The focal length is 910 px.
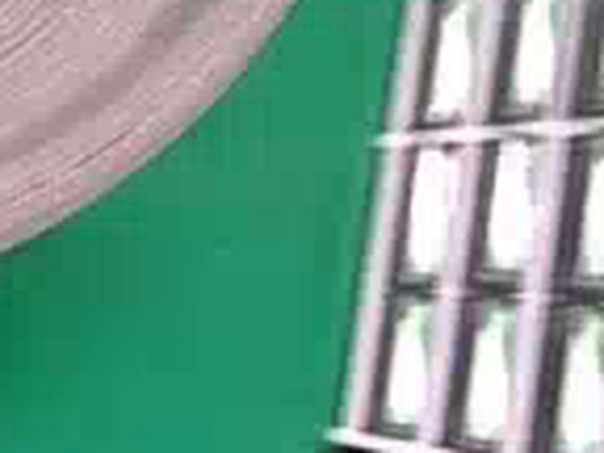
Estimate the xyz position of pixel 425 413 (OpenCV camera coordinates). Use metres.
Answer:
(0.057, 0.091, 0.457)

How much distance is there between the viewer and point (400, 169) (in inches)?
19.60

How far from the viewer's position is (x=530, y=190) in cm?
45.4

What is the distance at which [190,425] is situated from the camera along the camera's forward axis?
0.40 metres

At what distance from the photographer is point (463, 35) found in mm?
495

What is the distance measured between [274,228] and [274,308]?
38 millimetres

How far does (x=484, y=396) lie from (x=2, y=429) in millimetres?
229

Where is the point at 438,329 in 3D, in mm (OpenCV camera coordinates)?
(63, 51, 463)

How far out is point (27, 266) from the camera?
327mm

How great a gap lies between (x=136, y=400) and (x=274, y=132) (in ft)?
0.48

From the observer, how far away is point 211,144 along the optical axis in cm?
40.7

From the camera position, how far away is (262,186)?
43.4 centimetres

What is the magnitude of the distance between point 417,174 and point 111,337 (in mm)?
200

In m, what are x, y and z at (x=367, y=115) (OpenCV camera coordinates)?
(0.031, -0.058, 0.500)

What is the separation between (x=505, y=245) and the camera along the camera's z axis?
1.493 feet

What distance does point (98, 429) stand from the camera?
1.166 feet
